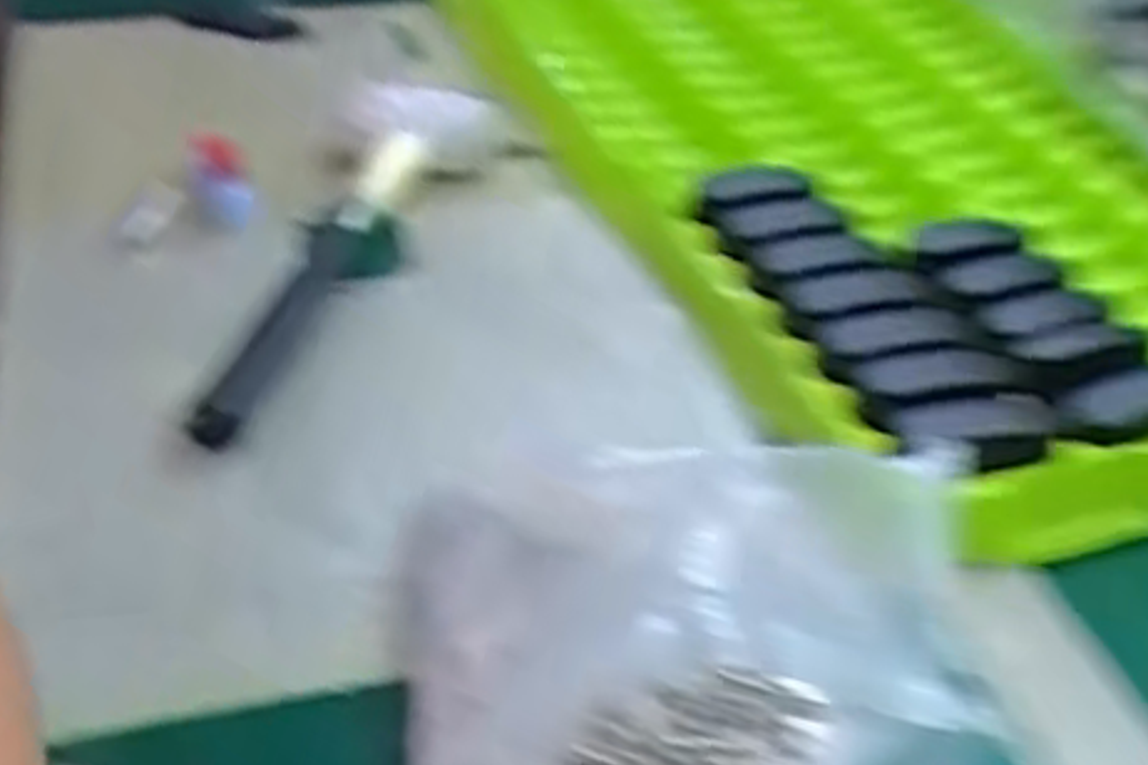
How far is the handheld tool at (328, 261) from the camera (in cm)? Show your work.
Edge pixels: (430, 151), (190, 435)
Real size across the line of sight ≈ 15.4 cm
Size in pixels = √((430 − 190)² + (435 − 151)²) = 372 px
Focal length ≈ 1410 px
Depth = focal length × real size ÷ size in pixels = 1410 × 15.4 ÷ 372 = 58.4 cm
